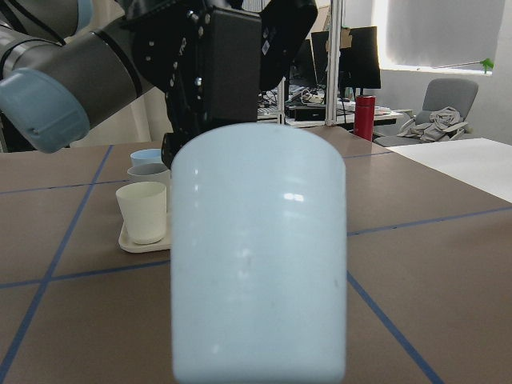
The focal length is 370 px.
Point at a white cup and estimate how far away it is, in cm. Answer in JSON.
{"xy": [141, 200], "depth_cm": 54.8}
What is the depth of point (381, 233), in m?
0.598
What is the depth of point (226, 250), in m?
0.141
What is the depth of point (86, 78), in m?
0.302
